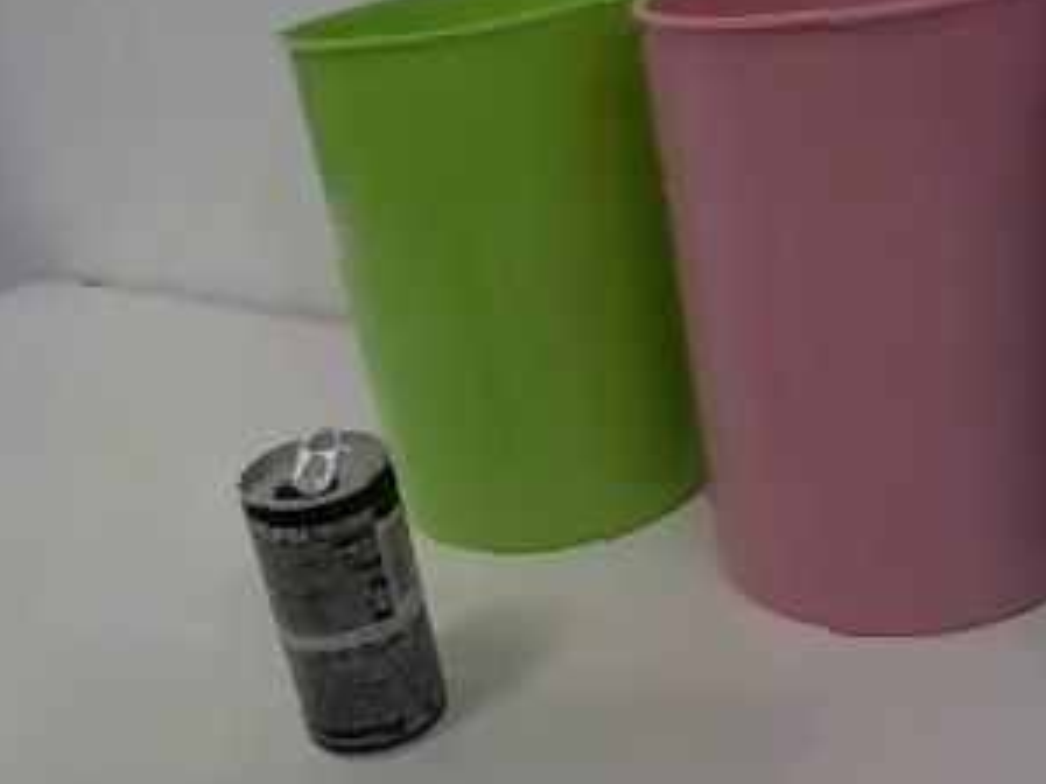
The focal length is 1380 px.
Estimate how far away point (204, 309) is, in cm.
98.3
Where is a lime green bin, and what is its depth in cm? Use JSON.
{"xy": [498, 215], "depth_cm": 53.2}
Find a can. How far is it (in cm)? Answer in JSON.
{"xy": [330, 533], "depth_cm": 44.4}
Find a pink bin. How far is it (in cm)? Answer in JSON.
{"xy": [883, 222], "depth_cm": 42.9}
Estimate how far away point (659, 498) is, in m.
0.606
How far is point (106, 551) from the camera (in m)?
0.662
